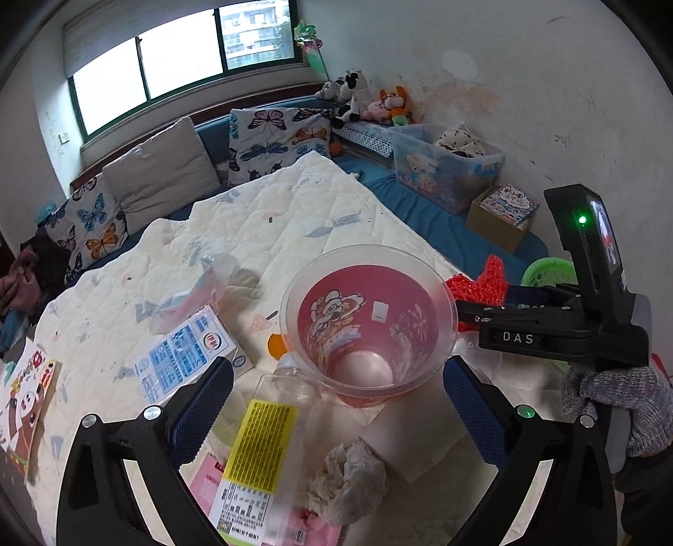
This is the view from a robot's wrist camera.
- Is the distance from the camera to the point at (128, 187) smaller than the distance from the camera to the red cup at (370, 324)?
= No
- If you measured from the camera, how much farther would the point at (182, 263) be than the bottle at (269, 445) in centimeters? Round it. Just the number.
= 21
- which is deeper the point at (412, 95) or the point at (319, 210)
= point at (412, 95)
